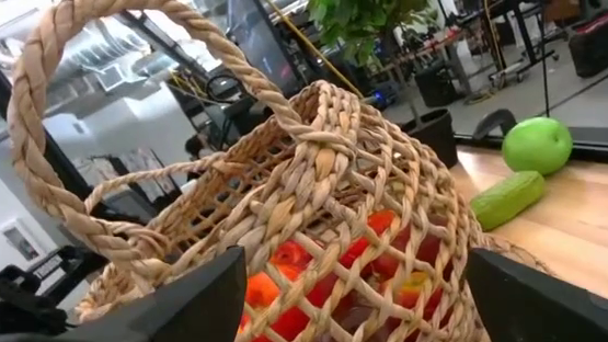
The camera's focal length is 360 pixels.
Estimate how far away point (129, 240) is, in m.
0.35
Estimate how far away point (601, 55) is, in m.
3.52
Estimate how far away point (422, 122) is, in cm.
74.4
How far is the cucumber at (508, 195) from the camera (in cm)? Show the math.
True span ≈ 4.3 cm
Edges: (501, 182), (518, 212)
Span in the image = √((518 - 501)² + (212 - 182)²) = 34 px
Depth = focal length · true span / span in the image = 360 · 4.3 / 34 = 45.5 cm
